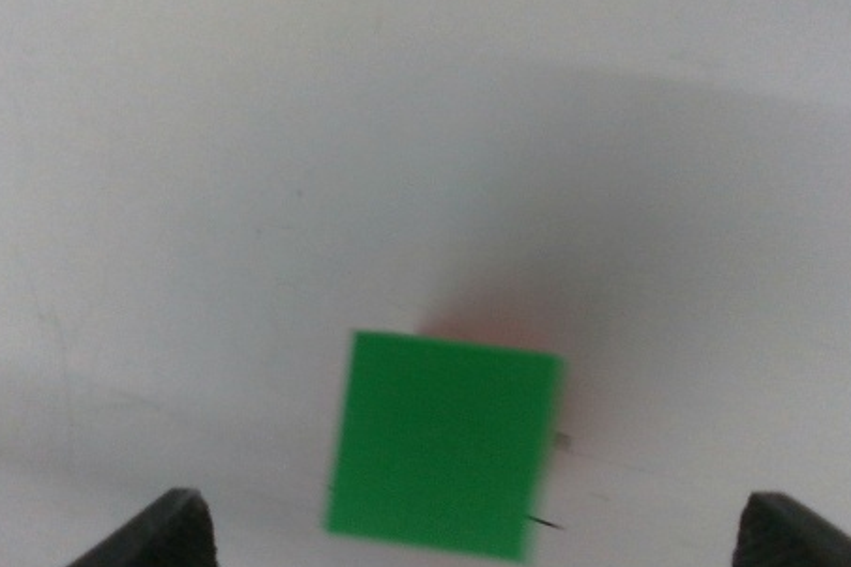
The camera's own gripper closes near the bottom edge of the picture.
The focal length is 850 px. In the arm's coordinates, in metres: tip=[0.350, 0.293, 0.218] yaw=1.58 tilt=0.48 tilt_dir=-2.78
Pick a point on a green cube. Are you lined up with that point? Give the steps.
Green cube: at (444, 440)
Where the gripper would land: (520, 489)
Offset right in the image ≈ -0.019 m
Offset up in the image ≈ 0.011 m
Image right, in the arm's axes = (cos(yaw), sin(yaw)) = (cos(1.58), sin(1.58)) = (-0.009, 1.000)
Image up, in the arm's axes = (-sin(yaw), cos(yaw)) = (-1.000, -0.009)
Move = offset right * image right + offset up * image up = -0.019 * (-0.009, 1.000) + 0.011 * (-1.000, -0.009) = (-0.011, -0.019) m
Goal = tip + move = (0.350, 0.293) + (-0.011, -0.019) = (0.339, 0.274) m
Distance to move = sqrt((-0.011)^2 + (-0.019)^2) = 0.022 m
Lined up (within 0.02 m)? 0.022 >= 0.02, so no
